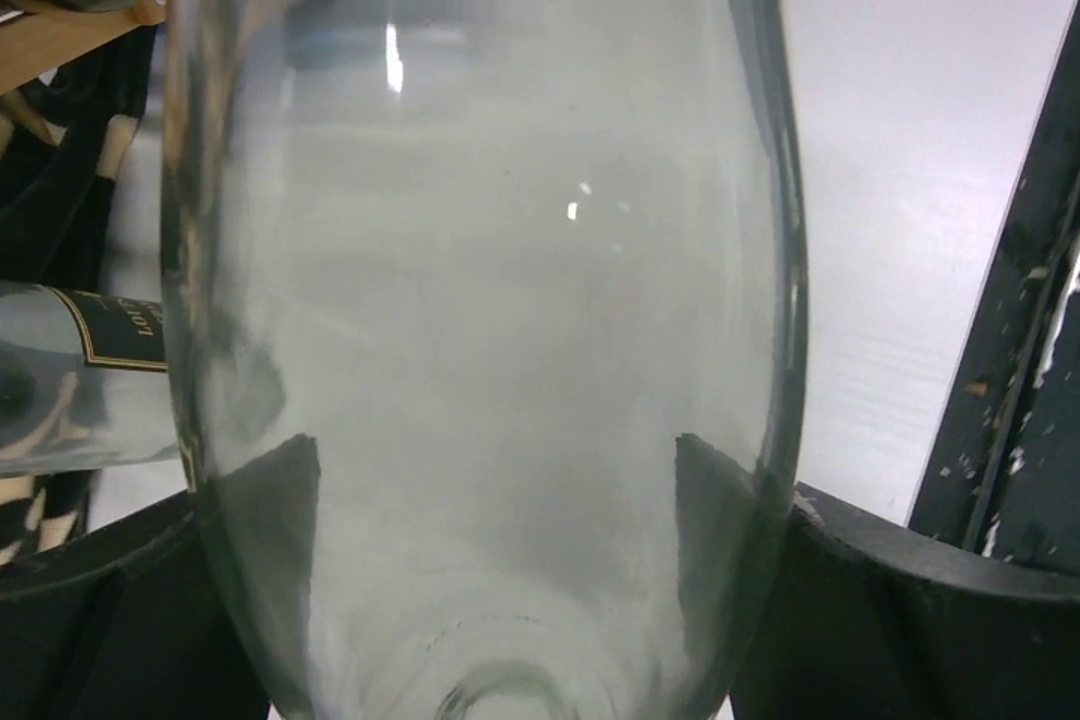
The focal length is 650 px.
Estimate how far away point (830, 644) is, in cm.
8.3
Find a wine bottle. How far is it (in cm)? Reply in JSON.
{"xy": [15, 381], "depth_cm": 24.1}
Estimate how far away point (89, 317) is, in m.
0.27
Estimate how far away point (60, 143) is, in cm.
38.7
